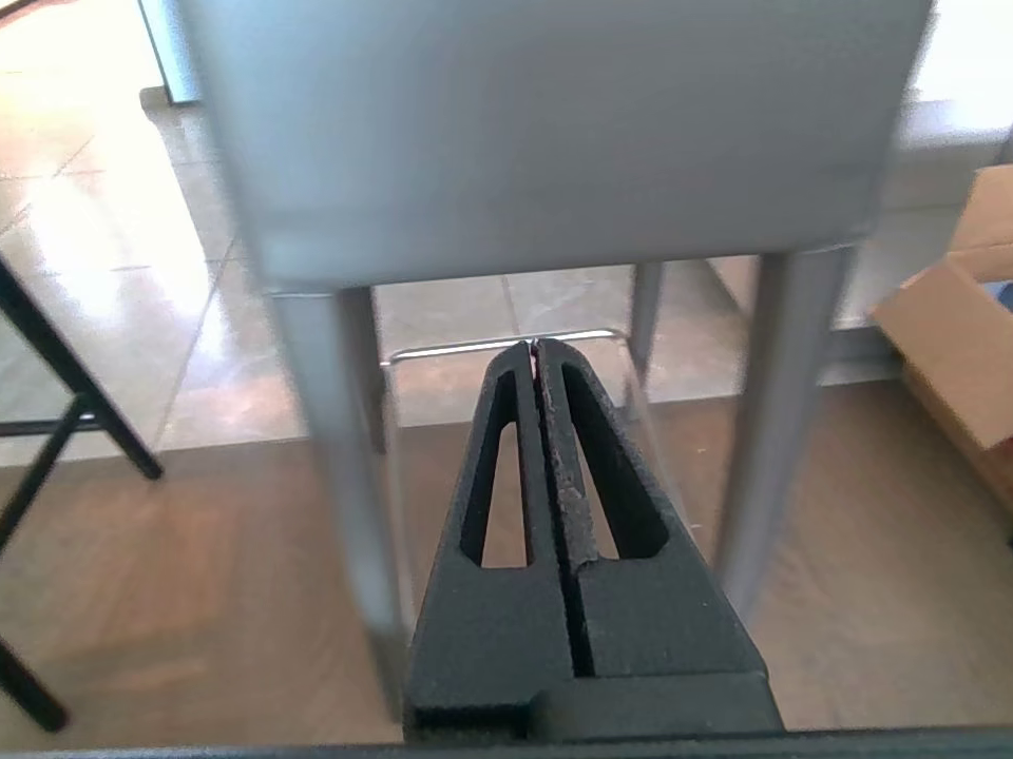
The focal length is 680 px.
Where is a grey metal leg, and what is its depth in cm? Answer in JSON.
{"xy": [799, 291], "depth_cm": 44.8}
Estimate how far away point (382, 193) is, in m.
0.368
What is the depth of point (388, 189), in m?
0.368
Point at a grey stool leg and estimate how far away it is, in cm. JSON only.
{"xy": [644, 304], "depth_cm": 92.8}
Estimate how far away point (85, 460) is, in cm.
107.8
